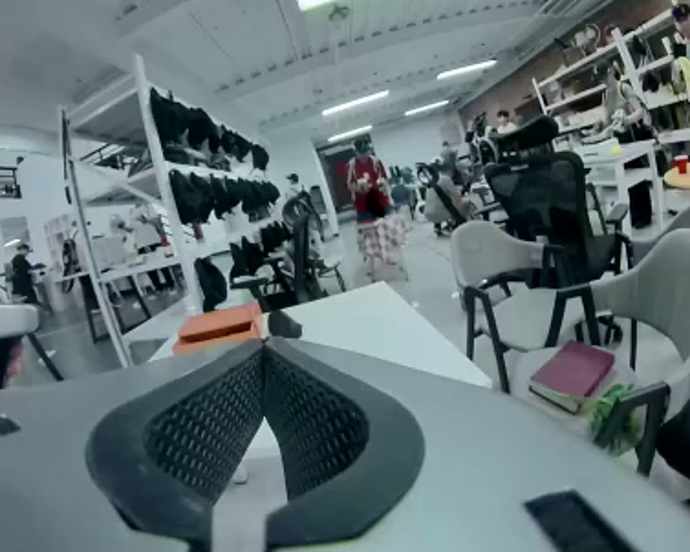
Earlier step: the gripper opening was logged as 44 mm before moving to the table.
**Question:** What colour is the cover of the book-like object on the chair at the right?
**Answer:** Its cover is dark red, close to maroon.

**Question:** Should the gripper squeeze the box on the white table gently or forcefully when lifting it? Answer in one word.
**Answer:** Gently

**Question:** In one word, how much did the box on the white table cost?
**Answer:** Unknown

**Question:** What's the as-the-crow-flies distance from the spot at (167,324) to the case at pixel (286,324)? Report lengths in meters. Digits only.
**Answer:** 1.02

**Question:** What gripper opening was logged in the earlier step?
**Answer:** The logged gripper opening was 44 mm.

